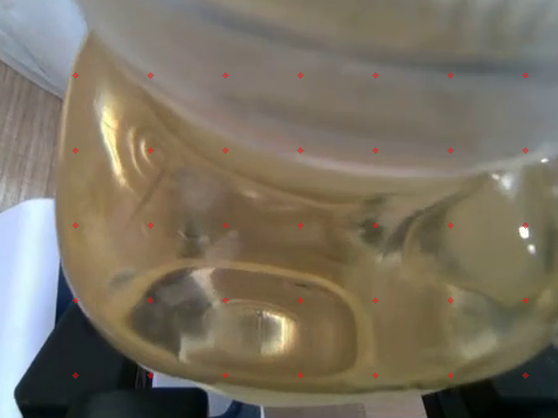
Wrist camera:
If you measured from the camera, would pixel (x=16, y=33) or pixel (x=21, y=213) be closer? pixel (x=21, y=213)
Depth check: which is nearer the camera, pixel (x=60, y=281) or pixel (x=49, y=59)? pixel (x=60, y=281)
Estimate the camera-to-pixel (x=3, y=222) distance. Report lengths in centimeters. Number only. 14.5
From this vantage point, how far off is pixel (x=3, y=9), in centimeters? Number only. 17.8
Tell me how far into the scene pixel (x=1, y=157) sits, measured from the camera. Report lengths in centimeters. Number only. 18.8
